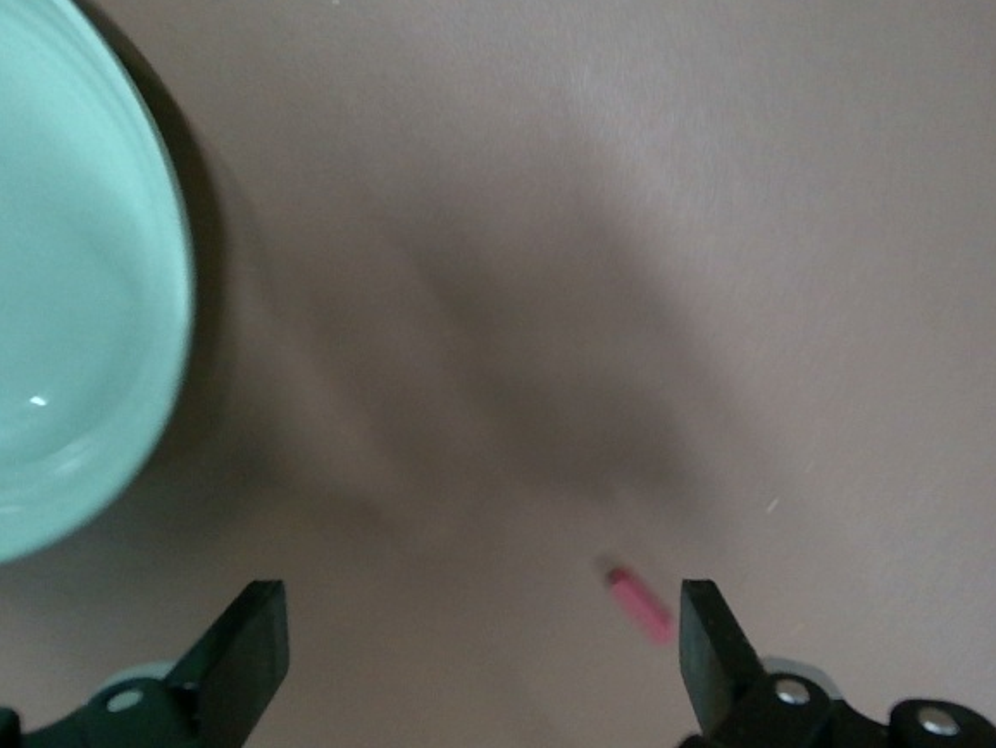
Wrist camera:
Is the strip of image to the left of the pale mint-green plate @ (57, 266) wider than the strip to its right?
no

If someone wants to set a spoon beside the bar on the side opposite the gripper, which side, right or left, in the camera's view should they use?
right

If the camera were rotated 180 degrees about its viewing axis, would the bar appear to the left of the gripper?
yes

